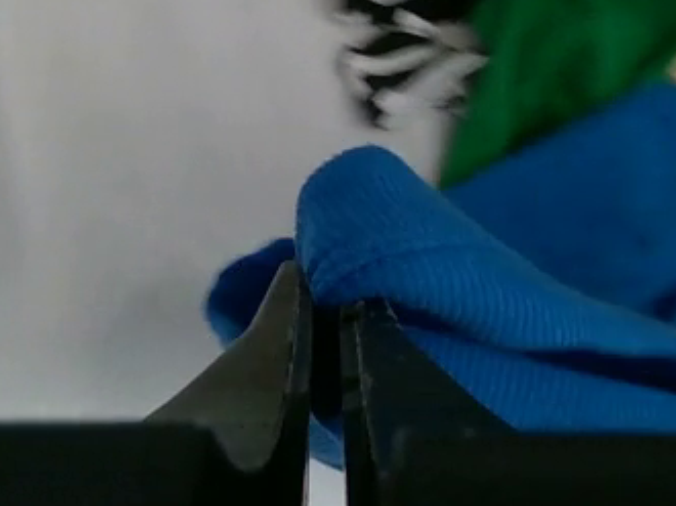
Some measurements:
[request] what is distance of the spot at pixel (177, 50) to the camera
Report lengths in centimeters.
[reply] Around 40.7 cm.
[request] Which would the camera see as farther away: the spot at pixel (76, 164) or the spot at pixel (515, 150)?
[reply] The spot at pixel (515, 150) is farther.
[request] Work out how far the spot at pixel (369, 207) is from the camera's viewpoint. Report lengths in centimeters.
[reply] The spot at pixel (369, 207) sits about 13.2 cm away.
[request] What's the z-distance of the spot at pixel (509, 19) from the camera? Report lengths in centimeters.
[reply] 44.4 cm or so.
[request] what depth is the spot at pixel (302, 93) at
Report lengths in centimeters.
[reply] Maybe 43.4 cm.
